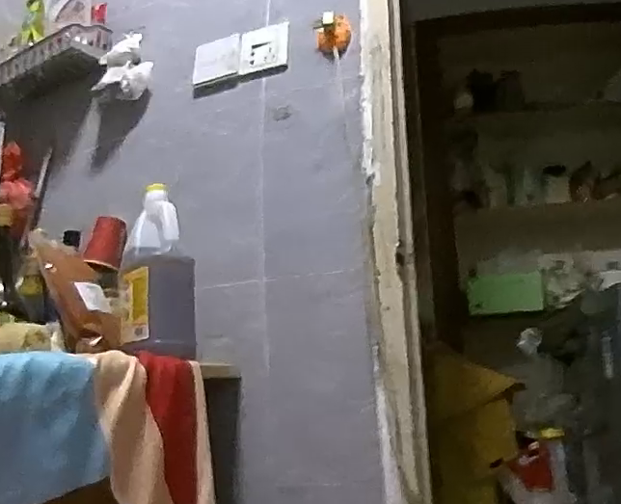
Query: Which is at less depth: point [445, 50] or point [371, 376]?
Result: Point [371, 376] is the nearer one.
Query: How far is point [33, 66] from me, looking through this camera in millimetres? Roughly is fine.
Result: Roughly 1020 millimeters from the viewpoint.
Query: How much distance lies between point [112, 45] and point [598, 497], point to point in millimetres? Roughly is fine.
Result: About 1473 millimeters.
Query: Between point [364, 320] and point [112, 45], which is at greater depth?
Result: That's point [112, 45].
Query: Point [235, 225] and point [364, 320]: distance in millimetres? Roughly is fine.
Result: Roughly 252 millimeters in a straight line.
